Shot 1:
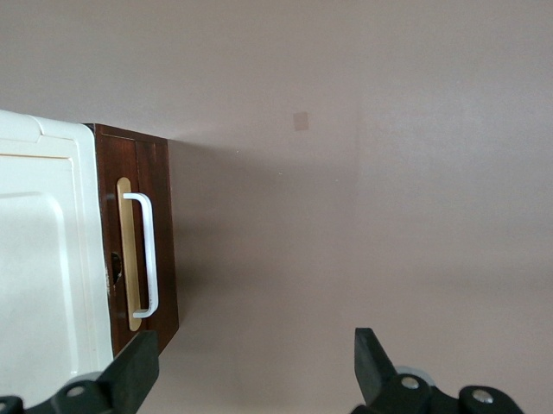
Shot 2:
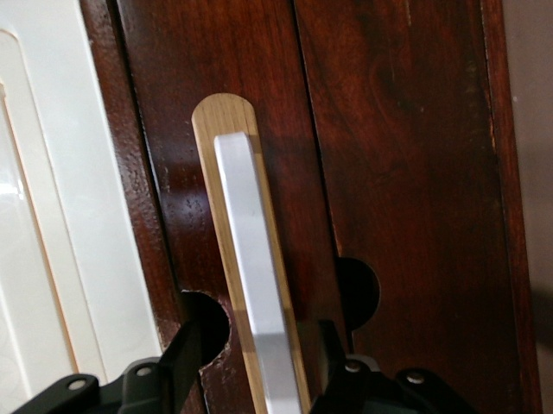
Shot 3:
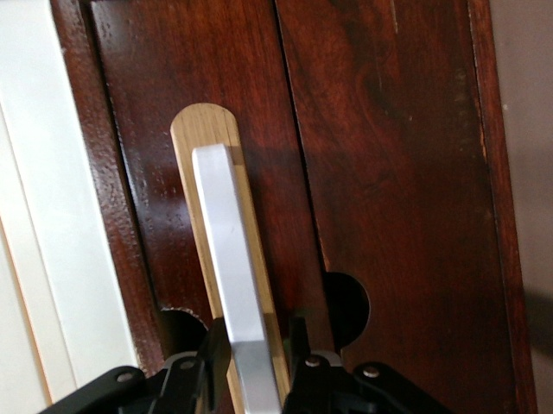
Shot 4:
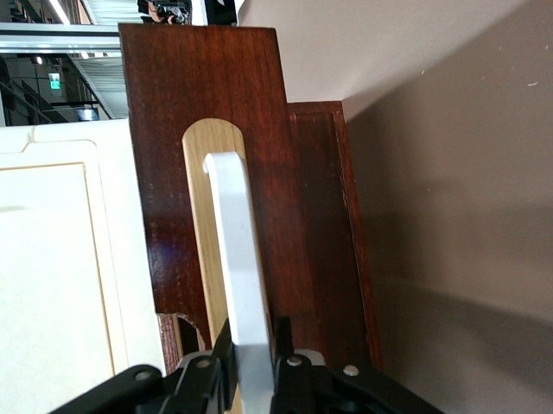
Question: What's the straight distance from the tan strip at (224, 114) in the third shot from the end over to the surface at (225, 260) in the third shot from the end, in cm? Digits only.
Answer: 6.8

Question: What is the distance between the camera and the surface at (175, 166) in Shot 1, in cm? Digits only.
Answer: 57.9

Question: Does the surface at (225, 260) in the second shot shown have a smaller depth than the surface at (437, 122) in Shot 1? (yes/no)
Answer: yes

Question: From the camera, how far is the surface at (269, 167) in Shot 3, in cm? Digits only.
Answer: 15.4

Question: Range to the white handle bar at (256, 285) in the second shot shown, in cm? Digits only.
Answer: 13.6

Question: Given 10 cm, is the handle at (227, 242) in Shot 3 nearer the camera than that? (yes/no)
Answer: no

